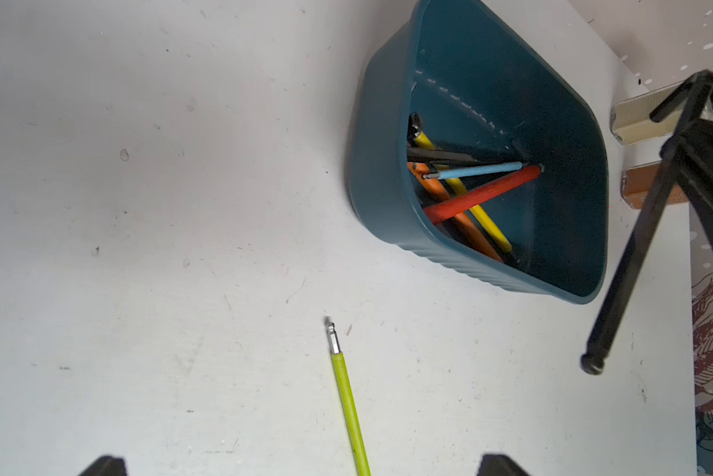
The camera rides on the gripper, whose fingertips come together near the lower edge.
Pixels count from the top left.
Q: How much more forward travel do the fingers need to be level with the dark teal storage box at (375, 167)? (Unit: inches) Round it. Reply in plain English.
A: Close to 7 inches.
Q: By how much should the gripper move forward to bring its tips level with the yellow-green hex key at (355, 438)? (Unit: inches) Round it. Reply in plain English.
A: Looks like 4 inches.
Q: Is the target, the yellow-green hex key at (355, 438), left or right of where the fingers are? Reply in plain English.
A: I'm going with right.
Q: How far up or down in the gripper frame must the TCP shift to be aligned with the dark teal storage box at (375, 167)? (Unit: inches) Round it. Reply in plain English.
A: You need 1 inch up.
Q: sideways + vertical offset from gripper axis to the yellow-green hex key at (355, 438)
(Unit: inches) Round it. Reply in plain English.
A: The gripper should go 1 inch to the right and 5 inches down.
